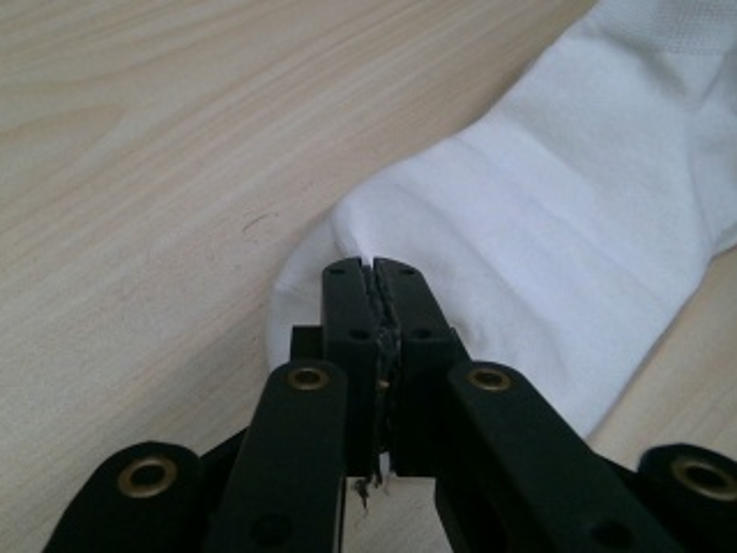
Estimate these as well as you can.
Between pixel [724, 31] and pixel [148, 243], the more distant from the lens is pixel [724, 31].
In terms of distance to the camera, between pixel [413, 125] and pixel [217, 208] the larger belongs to pixel [413, 125].
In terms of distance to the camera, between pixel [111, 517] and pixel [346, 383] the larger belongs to pixel [346, 383].
